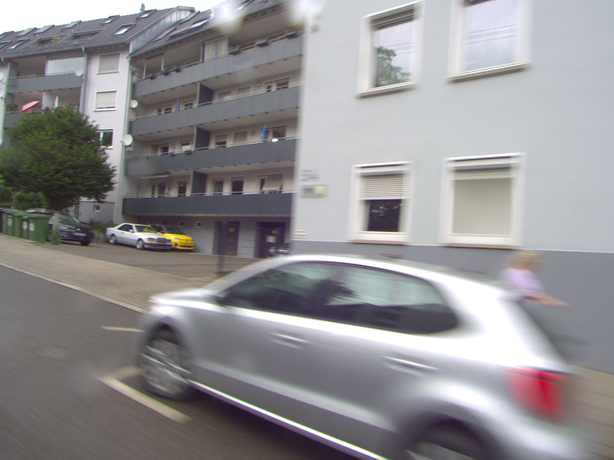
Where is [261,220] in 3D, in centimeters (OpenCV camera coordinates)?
(-270, -51, 2267)

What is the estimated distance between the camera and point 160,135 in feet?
90.2

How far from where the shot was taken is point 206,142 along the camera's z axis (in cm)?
2518

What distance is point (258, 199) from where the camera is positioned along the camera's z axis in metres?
21.0

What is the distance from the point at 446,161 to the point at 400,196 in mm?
1052

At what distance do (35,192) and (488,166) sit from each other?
23.8 meters

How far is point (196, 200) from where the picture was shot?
78.1 feet

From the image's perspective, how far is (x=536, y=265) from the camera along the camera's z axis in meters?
4.59

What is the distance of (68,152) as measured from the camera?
876 inches

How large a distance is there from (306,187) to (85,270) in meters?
6.35

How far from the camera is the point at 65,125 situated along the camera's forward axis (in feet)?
73.8

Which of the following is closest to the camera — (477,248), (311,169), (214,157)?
(477,248)

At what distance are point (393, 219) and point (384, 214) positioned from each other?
721mm

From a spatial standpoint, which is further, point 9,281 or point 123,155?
point 123,155

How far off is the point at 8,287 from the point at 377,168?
735cm

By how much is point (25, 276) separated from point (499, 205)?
1199cm

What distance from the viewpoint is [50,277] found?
8.79 m

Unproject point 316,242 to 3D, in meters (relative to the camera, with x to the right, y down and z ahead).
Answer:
(0.21, 0.26, 8.02)

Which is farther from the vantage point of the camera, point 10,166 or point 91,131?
point 91,131

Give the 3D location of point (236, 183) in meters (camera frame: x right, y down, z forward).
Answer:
(-4.98, -3.21, 27.34)

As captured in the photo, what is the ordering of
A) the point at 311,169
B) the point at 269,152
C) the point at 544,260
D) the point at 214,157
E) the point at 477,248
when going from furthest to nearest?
the point at 214,157 → the point at 269,152 → the point at 311,169 → the point at 477,248 → the point at 544,260

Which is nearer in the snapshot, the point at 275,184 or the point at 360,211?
the point at 360,211

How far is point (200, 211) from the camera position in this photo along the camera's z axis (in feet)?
77.6
